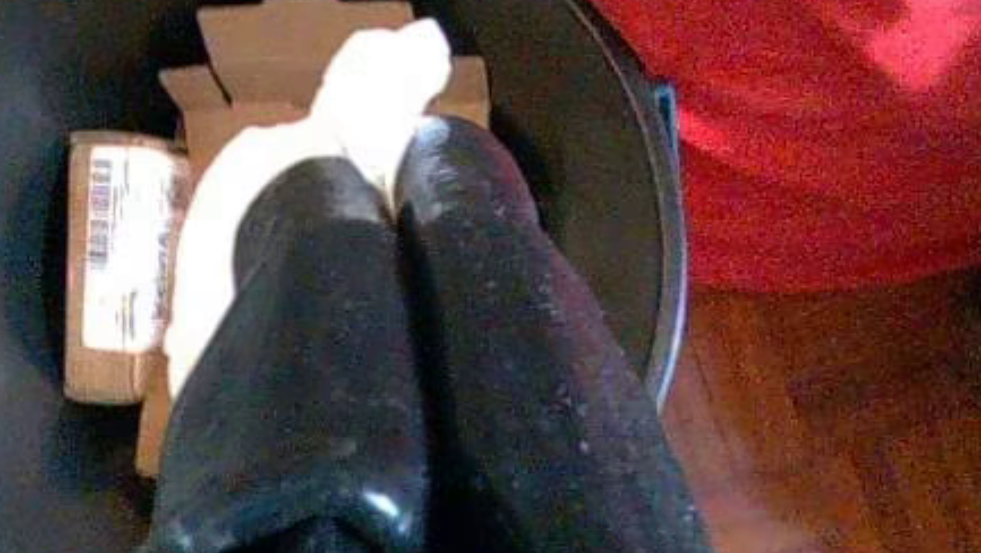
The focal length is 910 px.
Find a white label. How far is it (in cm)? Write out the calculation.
Location: (137, 182)
Edge pixels: (130, 350), (139, 148)
Span in pixels = √((139 - 130)² + (350 - 148)²) = 202 px
True span ≈ 9.4 cm
Depth = focal length × true span / span in pixels = 910 × 9.4 / 202 = 42.3 cm
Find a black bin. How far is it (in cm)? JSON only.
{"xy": [46, 41], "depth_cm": 36.4}
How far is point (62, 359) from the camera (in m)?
0.425
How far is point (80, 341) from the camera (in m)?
0.404
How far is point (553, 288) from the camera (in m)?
0.065
